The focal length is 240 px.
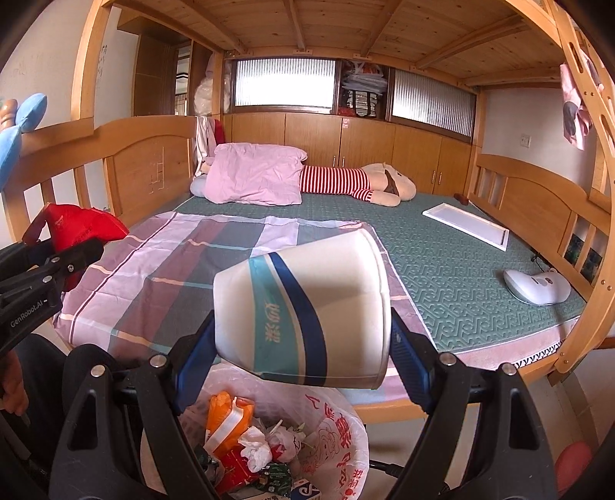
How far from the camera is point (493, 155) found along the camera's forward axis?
1.15m

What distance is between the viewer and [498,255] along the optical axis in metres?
0.78

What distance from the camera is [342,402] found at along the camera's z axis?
248 millimetres

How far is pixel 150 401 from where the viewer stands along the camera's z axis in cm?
4.8

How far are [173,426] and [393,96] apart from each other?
1834 mm

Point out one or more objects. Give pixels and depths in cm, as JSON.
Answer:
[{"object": "cup", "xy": [304, 312], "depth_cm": 10.2}, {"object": "bin", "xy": [338, 435], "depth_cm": 23.7}, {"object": "bed", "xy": [392, 404], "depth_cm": 32.0}]

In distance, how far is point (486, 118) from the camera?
1183 mm

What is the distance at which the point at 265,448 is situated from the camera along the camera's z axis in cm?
23.4

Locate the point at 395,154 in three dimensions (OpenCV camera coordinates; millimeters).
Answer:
(645, -674, 1493)

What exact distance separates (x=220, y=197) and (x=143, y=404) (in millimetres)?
1135

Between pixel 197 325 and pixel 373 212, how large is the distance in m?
0.92

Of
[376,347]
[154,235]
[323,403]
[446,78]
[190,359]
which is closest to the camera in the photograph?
[190,359]

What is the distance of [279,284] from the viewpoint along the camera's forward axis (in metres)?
0.11

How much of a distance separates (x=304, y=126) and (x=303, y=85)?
1.066 ft

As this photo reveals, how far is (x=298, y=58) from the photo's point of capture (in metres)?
1.26

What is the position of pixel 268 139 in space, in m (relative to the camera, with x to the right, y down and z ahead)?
(-0.252, -0.764, 1.505)

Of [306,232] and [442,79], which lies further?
[442,79]

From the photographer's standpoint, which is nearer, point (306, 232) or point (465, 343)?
point (465, 343)
